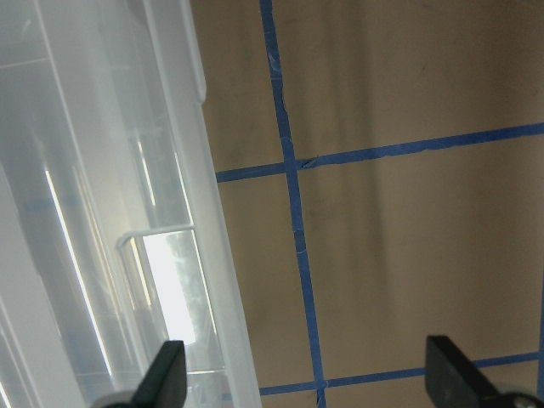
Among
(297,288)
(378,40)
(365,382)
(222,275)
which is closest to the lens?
(222,275)

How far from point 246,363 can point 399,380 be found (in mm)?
266

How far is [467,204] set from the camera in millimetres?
367

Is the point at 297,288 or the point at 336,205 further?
the point at 297,288

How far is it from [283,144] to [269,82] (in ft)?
0.177

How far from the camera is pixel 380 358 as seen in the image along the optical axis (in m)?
0.413

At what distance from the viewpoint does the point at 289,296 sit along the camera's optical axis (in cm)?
39.2

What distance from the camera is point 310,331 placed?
403 millimetres

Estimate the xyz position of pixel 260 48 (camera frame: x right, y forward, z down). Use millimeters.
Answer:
(-11, 328, -129)

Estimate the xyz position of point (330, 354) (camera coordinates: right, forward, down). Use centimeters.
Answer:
(5.9, 41.1, 15.7)

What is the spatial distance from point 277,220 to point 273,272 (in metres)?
0.053

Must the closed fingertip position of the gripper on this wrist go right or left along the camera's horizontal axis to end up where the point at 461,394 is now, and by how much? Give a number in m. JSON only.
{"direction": "right", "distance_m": 0.044}

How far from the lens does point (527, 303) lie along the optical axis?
1.299ft

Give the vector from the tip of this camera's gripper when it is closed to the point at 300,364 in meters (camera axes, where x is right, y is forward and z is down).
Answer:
(0.016, 0.254, 0.110)

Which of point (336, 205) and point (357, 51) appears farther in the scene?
point (336, 205)

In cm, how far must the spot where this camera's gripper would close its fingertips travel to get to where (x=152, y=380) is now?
6.5

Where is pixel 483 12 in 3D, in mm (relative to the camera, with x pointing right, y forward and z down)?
(171, 321, -157)

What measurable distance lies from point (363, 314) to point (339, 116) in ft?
0.651

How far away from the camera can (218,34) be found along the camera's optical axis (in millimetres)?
325

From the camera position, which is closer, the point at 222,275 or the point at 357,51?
the point at 222,275

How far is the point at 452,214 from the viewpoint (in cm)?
36.9

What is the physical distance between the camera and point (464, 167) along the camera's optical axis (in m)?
0.357

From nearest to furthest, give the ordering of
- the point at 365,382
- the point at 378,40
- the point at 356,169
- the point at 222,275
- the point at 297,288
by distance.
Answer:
the point at 222,275, the point at 378,40, the point at 356,169, the point at 297,288, the point at 365,382

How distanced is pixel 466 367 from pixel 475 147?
0.921ft

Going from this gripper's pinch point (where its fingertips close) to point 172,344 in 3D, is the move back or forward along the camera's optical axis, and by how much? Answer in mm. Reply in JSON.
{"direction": "back", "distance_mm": 21}

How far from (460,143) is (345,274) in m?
0.160

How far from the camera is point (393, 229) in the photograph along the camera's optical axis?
1.225 ft
